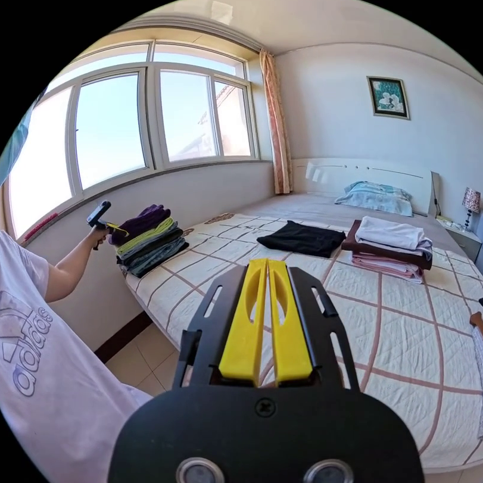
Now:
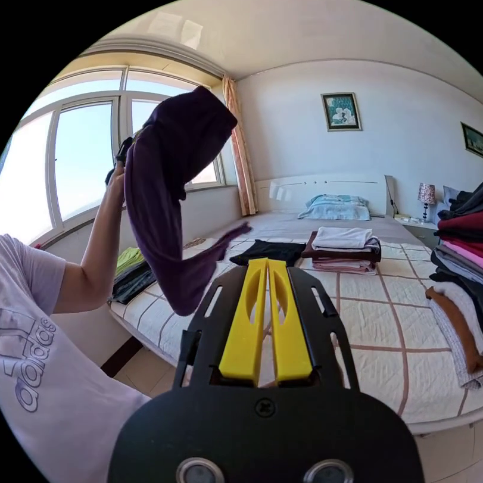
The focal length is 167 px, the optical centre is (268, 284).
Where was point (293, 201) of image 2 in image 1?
[330, 183]
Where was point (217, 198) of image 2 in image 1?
[250, 172]
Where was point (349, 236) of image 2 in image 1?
[398, 232]
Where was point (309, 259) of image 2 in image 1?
[349, 252]
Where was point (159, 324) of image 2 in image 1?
[170, 305]
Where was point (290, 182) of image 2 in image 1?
[330, 164]
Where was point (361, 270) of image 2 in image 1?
[406, 275]
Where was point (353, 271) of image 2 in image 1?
[397, 275]
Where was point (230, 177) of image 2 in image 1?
[265, 152]
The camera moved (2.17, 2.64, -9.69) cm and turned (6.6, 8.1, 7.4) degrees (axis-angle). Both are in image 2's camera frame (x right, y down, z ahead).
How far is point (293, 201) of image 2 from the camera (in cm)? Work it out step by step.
Match in image 1: (330, 183)
Lens distortion: too large to triangulate
Depth ≈ 216.0 cm
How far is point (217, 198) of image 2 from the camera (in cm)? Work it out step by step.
Match in image 1: (250, 172)
Lens distortion: too large to triangulate
Depth ≈ 178.3 cm
